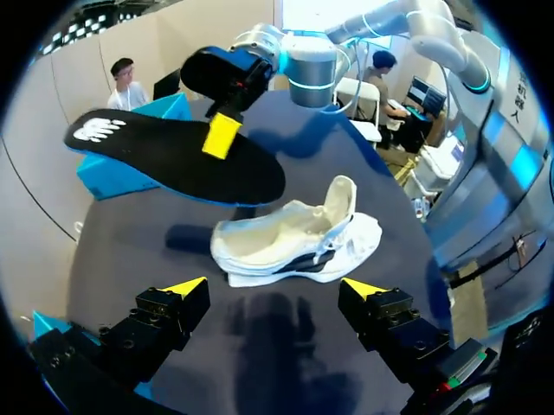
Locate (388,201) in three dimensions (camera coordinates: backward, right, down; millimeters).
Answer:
(-401, 287, -27)

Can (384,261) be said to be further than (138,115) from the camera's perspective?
Yes

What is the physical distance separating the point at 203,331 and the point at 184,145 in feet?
0.90

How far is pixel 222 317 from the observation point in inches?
9.94

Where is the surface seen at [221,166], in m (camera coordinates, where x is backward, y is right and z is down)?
(-0.154, -0.048, -0.040)

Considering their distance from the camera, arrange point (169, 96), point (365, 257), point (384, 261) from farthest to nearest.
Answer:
point (169, 96), point (384, 261), point (365, 257)

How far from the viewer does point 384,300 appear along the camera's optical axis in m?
0.07

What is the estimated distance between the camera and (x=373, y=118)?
1.53m

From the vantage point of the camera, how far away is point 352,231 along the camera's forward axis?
10.98 inches

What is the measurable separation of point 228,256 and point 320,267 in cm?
13.8

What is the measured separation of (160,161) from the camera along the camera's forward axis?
11.9 cm

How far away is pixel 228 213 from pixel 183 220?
0.335ft

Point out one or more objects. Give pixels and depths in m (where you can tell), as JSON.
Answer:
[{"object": "shoe", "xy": [299, 239]}, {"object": "insole", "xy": [172, 156], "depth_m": 0.127}]

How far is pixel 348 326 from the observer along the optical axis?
0.24 metres

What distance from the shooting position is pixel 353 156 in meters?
0.50

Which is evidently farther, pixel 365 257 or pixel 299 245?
pixel 365 257

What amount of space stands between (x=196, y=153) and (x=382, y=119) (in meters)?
2.08

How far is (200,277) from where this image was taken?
0.29 metres
